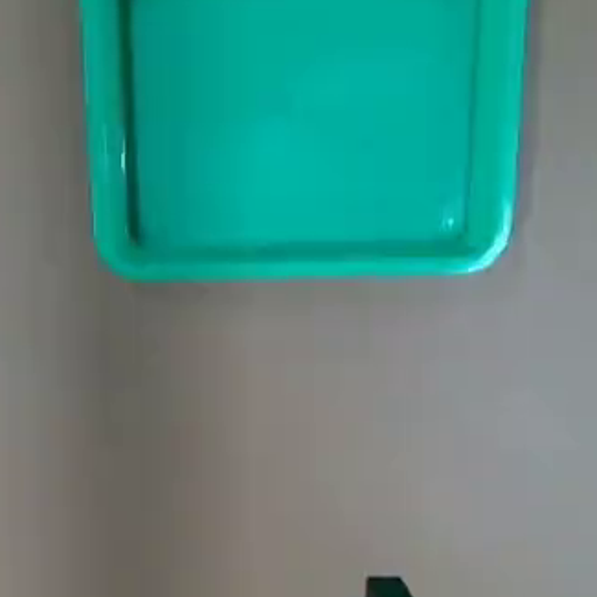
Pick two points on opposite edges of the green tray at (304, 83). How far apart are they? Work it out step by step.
True size ≈ 33.5 cm
Edge pixels: (86, 105), (519, 91)
Size in the image = √((519 - 86)² + (105 - 91)²) = 433 px
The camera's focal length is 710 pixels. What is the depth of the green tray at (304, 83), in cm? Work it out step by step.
Depth = focal length · true size / size in the image = 710 · 33.5 / 433 = 54.9 cm
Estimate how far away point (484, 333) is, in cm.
60.6
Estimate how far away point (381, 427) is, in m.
0.63
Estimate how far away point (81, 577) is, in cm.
66.6
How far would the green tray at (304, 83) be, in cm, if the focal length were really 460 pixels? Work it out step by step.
Depth = focal length · true size / size in the image = 460 · 33.5 / 433 = 35.6 cm
